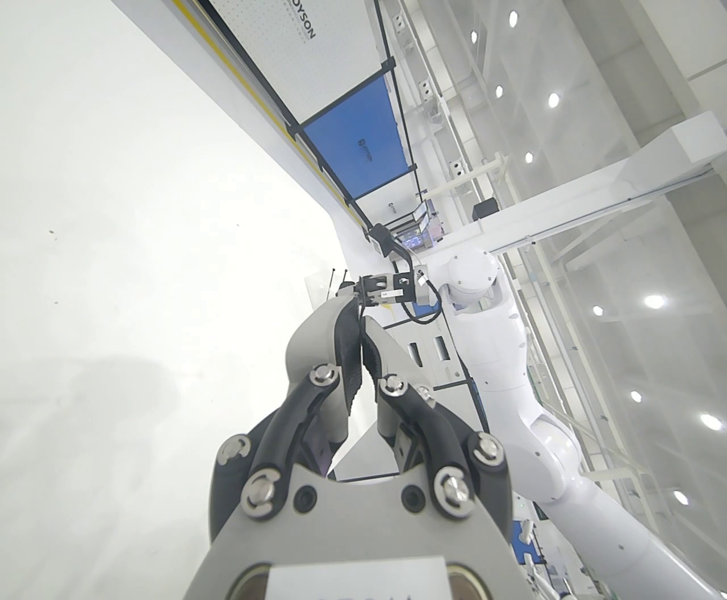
Relative to the camera, the surface at [476, 196] sits at a depth of 3.84 m.
The surface at [355, 91] has a depth from the camera of 1.73 m.
How much farther the surface at [637, 335] is than the surface at [263, 334] from the camera: 2.61 m.
Between the surface at [102, 578] and the surface at [200, 37], the lens is nearest to the surface at [102, 578].
The surface at [438, 28] appears at a camera distance of 3.86 m.
From the surface at [476, 196] to the surface at [102, 578] it is 4.56 m.
